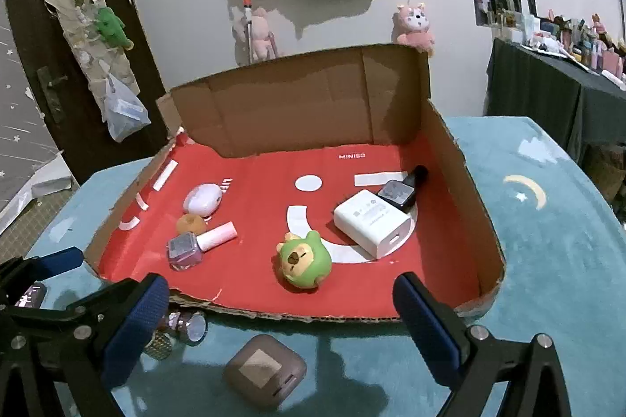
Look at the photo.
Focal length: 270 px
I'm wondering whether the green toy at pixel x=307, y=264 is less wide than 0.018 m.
No

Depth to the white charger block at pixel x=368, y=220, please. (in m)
About 0.225 m

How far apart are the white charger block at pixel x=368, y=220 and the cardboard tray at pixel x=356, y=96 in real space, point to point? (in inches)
About 7.0 in

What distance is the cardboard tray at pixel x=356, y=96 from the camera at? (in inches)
About 12.6 in

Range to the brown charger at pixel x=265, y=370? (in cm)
About 15.6 cm

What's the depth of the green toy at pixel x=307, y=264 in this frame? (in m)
About 0.200 m

